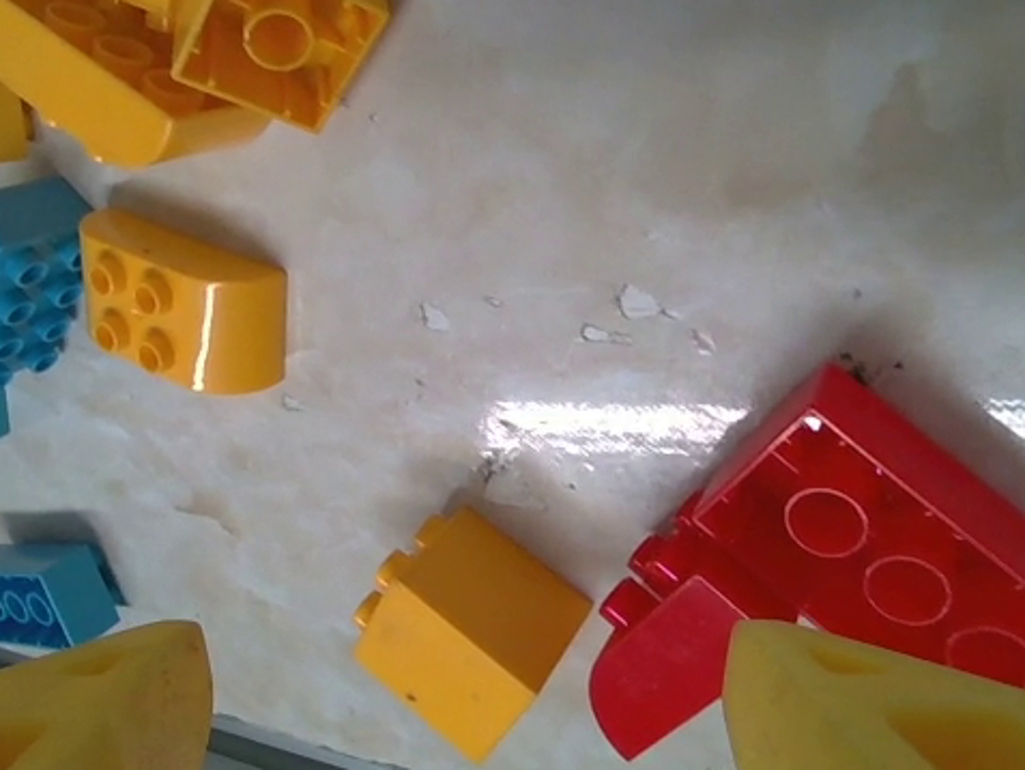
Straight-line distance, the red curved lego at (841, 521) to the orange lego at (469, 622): 3 inches.
